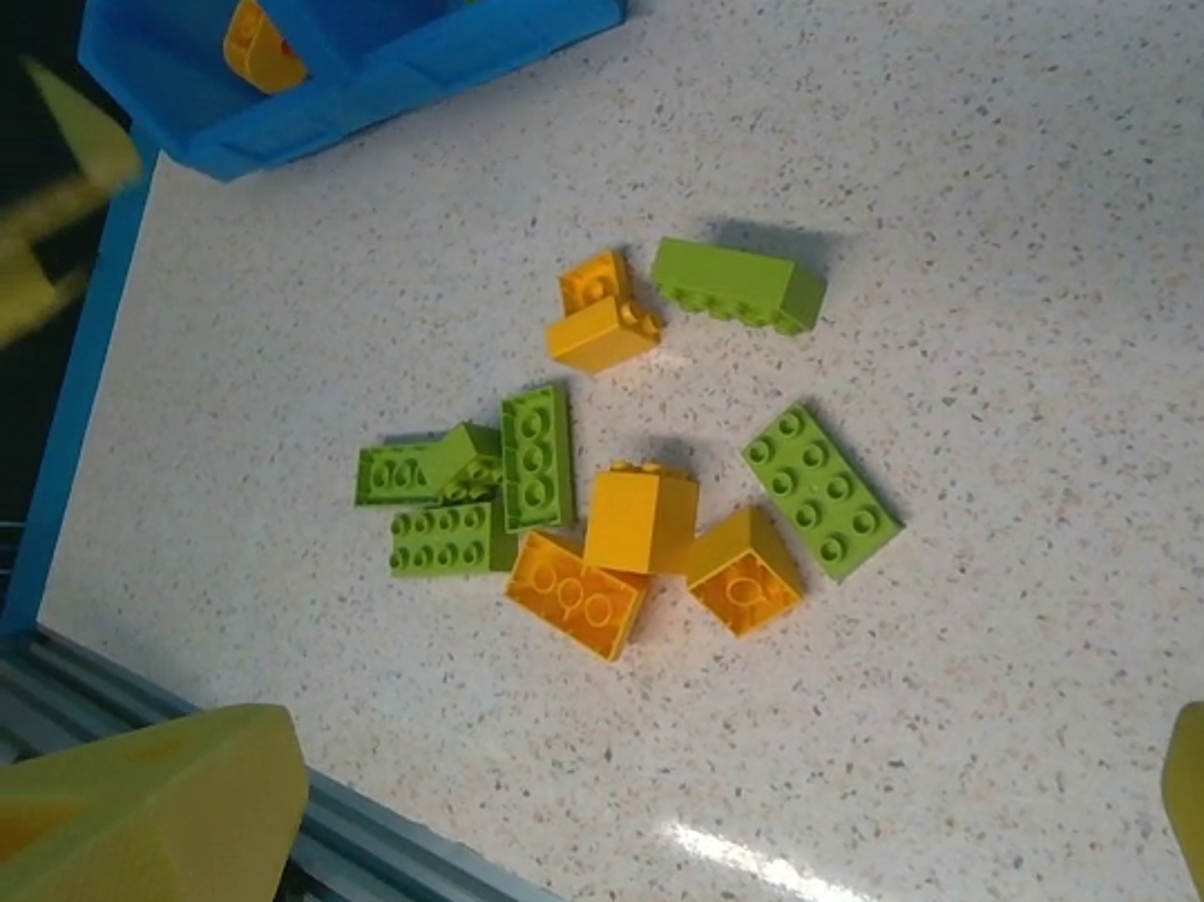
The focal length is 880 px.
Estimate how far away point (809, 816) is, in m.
0.319
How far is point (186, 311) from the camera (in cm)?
59.0
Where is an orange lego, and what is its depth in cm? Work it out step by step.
Position in the image: (742, 570)
Endpoints: (716, 528), (768, 622)
Size in pixels = √((768 − 716)² + (622 − 528)²) = 107 px
Real size ≈ 4.1 cm
Distance = focal length × real size ÷ size in pixels = 880 × 4.1 ÷ 107 = 33.7 cm
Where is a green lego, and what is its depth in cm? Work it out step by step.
Position in the image: (841, 523)
Endpoints: (766, 431), (869, 555)
Size in pixels = √((869 − 766)² + (555 − 431)²) = 161 px
Real size ≈ 6.3 cm
Distance = focal length × real size ÷ size in pixels = 880 × 6.3 ÷ 161 = 34.4 cm
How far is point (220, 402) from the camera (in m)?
0.549
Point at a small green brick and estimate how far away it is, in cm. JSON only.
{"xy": [539, 485], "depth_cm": 39.2}
